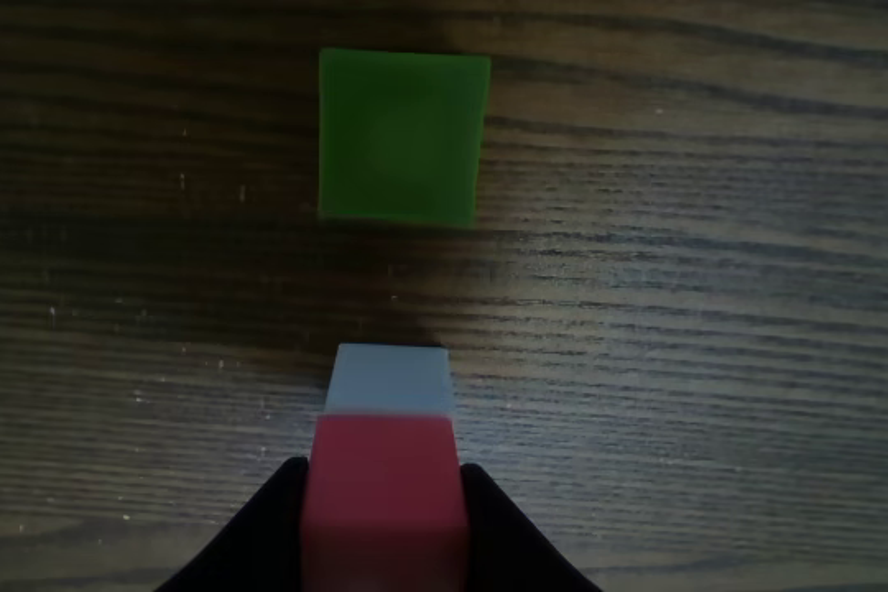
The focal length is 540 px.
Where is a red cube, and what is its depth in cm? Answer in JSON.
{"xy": [379, 513], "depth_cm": 7.6}
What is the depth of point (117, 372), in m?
0.13
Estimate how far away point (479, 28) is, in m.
0.10
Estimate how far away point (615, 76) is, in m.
0.10
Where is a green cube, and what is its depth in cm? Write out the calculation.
Position in the image: (402, 135)
Edges: (397, 223), (405, 54)
Span in pixels = sqrt((405 - 397)**2 + (223 - 54)**2) = 169 px
True span ~ 2.6 cm
Distance from the camera = focal length * true span / span in pixels = 540 * 2.6 / 169 = 8.3 cm
